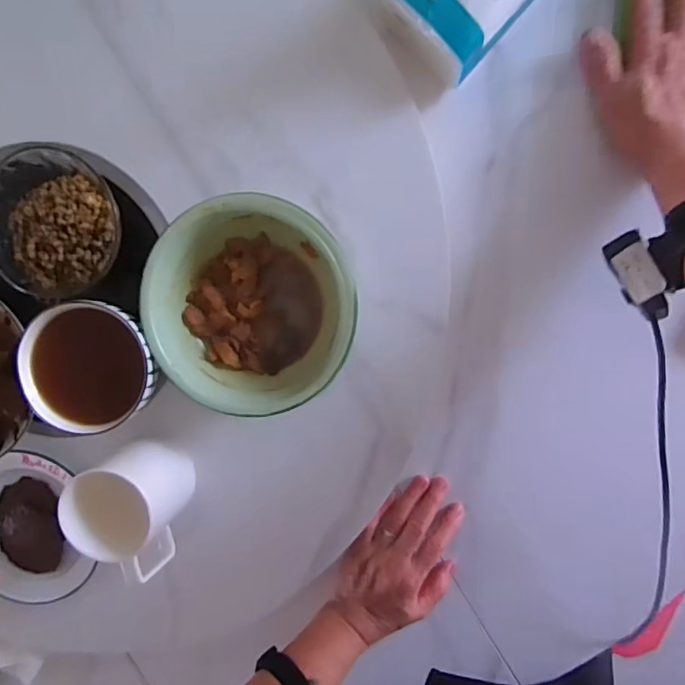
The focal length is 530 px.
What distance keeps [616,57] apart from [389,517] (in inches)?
17.54

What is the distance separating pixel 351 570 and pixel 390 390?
18.9 centimetres

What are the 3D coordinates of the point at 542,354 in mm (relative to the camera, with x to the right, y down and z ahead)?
(181, 12, 481)

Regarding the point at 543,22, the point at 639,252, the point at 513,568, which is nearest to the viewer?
the point at 639,252

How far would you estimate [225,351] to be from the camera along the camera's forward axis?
470mm

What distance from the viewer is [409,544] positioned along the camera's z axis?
0.49m

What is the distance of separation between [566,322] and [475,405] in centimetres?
11.2

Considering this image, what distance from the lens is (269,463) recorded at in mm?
600

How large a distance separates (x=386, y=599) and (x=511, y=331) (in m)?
0.28

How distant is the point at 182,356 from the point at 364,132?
249 mm

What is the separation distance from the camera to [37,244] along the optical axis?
440 mm

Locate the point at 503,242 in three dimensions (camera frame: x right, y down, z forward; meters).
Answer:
(0.145, -0.089, 0.486)

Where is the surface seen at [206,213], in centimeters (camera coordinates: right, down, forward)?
(-10.9, -10.3, 42.7)

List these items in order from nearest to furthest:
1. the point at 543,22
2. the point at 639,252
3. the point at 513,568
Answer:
the point at 639,252
the point at 543,22
the point at 513,568

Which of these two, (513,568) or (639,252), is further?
(513,568)

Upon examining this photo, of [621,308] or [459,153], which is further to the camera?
[459,153]

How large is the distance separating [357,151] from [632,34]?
0.24m

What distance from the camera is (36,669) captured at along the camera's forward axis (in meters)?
0.55

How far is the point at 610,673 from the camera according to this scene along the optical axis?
541 mm

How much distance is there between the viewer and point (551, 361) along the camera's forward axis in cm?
47.7

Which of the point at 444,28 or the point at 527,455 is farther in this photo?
the point at 527,455

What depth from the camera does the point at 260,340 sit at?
1.539 ft

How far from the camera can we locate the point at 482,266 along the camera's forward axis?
49.3 cm
